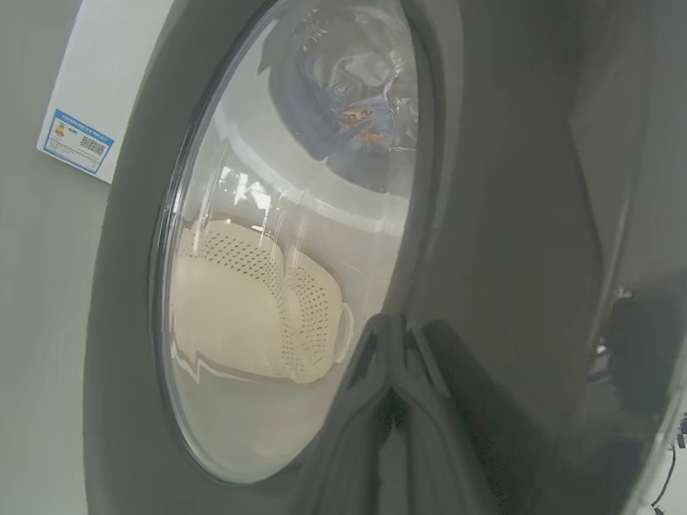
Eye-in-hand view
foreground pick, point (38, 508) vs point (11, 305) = point (38, 508)
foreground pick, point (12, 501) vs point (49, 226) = point (12, 501)
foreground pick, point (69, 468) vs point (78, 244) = point (69, 468)
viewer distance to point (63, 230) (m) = 0.618
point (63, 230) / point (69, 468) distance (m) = 0.321
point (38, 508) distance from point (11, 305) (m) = 0.260
